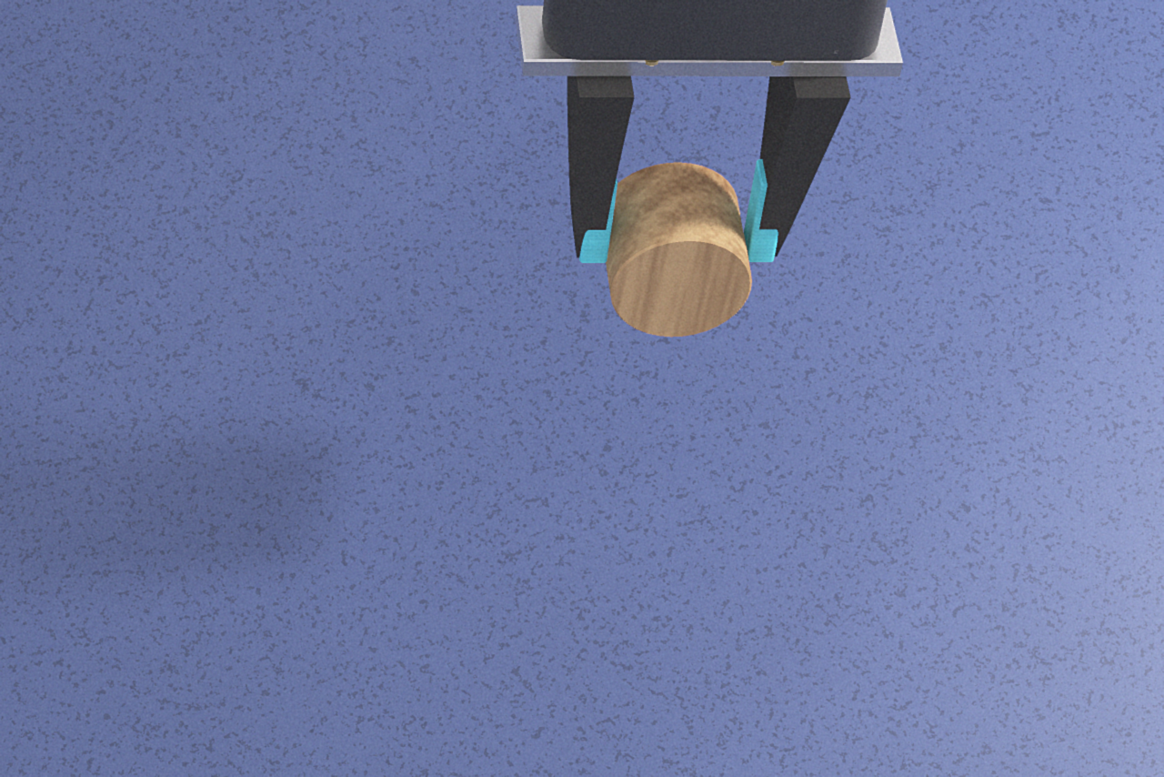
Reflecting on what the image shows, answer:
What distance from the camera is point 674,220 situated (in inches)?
36.18

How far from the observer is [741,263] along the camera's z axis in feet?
3.029

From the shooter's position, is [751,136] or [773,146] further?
[751,136]

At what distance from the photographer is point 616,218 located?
932 millimetres

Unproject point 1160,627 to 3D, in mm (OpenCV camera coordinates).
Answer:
(177, 73, 1002)

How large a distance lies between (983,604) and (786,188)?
16.6 centimetres

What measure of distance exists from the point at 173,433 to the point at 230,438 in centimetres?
1.8

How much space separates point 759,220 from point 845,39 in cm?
7.6

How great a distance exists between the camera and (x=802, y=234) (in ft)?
3.508

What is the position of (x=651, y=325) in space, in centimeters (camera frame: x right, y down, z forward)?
(2.0, -1.8, 93.9)

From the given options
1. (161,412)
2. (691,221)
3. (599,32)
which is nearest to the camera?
(599,32)

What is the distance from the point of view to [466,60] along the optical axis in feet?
3.610

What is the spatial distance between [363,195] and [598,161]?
195mm

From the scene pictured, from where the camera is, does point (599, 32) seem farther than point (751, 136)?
No

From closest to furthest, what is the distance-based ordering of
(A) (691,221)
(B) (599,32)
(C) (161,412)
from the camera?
(B) (599,32)
(A) (691,221)
(C) (161,412)

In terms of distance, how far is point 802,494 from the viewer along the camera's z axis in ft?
3.353

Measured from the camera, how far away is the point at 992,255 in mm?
1067

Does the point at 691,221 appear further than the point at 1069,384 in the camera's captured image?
No

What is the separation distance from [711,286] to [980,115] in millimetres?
201

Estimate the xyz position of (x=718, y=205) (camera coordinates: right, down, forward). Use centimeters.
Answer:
(3.9, -5.2, 92.9)

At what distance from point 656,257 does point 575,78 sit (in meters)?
0.067

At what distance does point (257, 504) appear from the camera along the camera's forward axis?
1016mm

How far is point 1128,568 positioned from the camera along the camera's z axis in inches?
39.83
